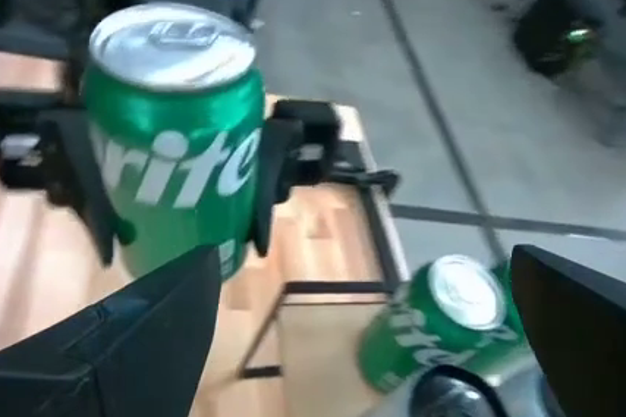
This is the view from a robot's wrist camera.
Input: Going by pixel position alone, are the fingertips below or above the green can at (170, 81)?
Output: below
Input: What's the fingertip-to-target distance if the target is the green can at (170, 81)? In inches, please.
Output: 3.6
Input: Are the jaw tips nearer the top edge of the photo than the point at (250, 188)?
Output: no
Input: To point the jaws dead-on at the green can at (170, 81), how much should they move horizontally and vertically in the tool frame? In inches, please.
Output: left: 2.4; up: 1.4
